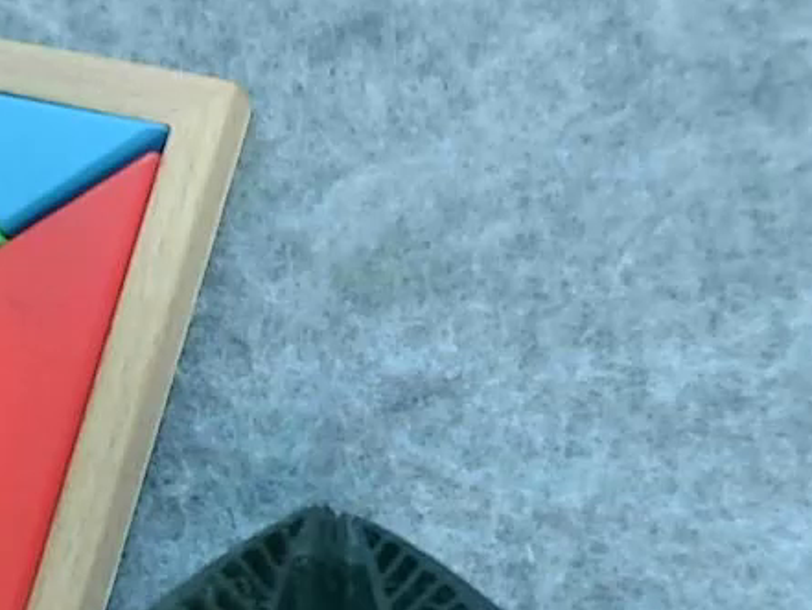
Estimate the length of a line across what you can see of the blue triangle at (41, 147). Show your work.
True size ≈ 2.2 cm
Opposite edges: (27, 225), (50, 104)
Size in the image = √((50 - 27)² + (225 - 104)²) = 123 px
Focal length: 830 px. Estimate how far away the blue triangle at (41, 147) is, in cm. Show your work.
Distance from the camera = focal length · true size / size in the image = 830 · 2.2 / 123 = 14.8 cm
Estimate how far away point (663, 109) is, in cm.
13.8
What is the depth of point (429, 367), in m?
0.14
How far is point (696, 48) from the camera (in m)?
0.14
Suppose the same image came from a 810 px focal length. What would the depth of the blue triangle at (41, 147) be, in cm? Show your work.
Distance from the camera = focal length · true size / size in the image = 810 · 2.2 / 123 = 14.5 cm
